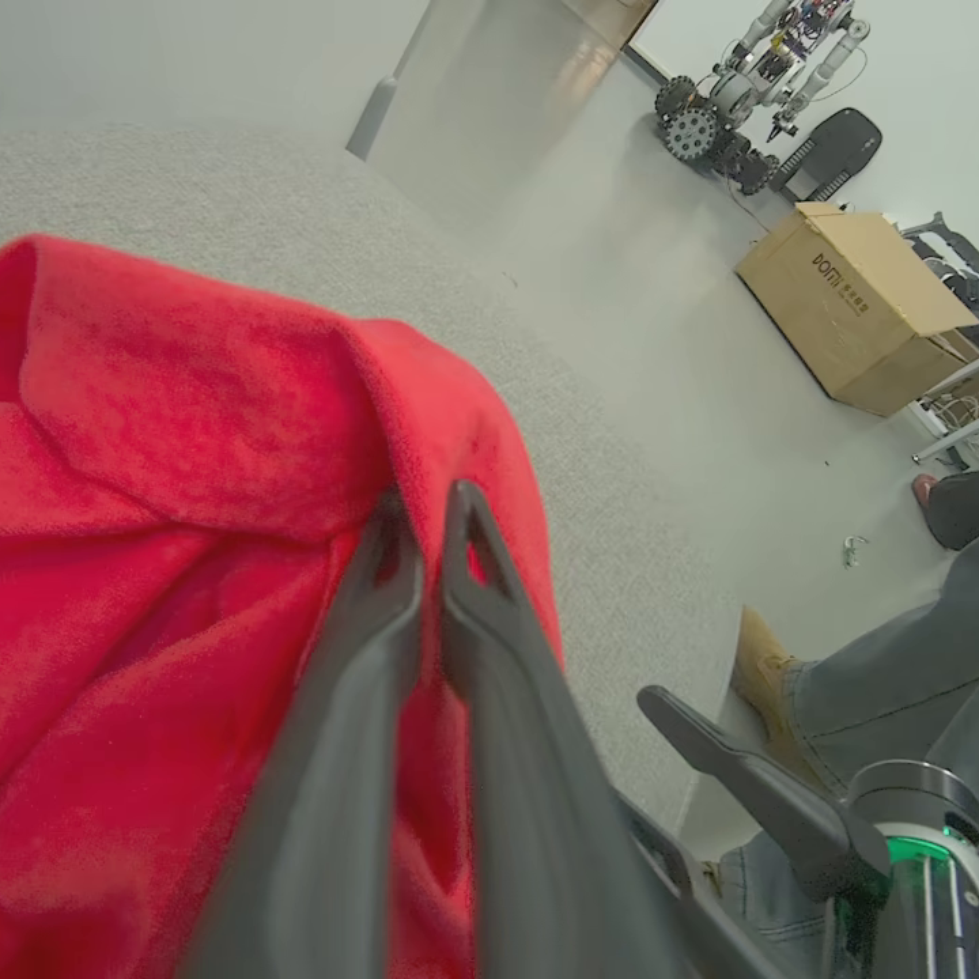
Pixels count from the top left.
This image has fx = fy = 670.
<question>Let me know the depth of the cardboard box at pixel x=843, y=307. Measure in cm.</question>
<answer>~204 cm</answer>
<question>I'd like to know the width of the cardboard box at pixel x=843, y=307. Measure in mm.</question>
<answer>~511 mm</answer>
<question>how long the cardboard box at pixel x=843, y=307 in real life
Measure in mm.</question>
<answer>~719 mm</answer>
